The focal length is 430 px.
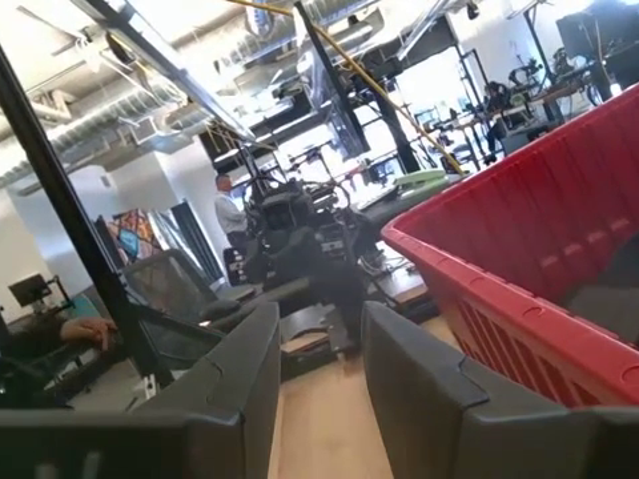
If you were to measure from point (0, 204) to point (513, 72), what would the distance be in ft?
19.93

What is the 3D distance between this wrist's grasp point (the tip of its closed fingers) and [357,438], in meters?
0.46

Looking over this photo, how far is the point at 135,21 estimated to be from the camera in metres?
2.38

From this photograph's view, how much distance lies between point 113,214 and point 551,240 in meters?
5.28

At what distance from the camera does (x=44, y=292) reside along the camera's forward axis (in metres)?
4.89

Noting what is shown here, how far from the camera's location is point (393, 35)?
17.694ft

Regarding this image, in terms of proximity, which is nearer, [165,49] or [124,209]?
[165,49]

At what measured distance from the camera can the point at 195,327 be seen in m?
0.73

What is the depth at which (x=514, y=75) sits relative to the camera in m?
5.00

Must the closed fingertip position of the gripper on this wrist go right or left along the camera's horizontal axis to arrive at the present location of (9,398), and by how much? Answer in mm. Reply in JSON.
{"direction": "left", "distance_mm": 542}

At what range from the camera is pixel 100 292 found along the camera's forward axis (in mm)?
699

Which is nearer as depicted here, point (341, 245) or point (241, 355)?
point (241, 355)

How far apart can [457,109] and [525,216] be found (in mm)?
5203

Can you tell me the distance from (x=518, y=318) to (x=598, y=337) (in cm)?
3.8

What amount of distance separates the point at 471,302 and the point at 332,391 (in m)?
0.43

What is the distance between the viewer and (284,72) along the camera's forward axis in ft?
17.41

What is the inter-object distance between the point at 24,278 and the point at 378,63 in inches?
197.23

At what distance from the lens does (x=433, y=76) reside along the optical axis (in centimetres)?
542.6

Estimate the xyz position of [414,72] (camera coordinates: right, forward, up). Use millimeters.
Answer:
(1166, 5462, 2069)

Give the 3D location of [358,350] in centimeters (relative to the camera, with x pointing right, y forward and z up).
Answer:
(6.4, 73.4, -18.7)

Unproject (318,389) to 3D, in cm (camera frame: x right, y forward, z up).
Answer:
(-0.2, 66.9, -23.2)

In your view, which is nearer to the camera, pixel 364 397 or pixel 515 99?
pixel 364 397

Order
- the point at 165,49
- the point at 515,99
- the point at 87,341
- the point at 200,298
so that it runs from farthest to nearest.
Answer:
1. the point at 515,99
2. the point at 165,49
3. the point at 200,298
4. the point at 87,341

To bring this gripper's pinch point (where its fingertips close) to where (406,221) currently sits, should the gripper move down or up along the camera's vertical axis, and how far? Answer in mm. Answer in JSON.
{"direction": "up", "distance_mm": 42}

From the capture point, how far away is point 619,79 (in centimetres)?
397.8

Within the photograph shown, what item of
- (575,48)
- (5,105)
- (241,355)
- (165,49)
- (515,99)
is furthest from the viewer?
(515,99)

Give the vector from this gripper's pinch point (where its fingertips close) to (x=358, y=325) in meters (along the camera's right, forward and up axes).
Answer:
(0.064, 0.638, -0.128)
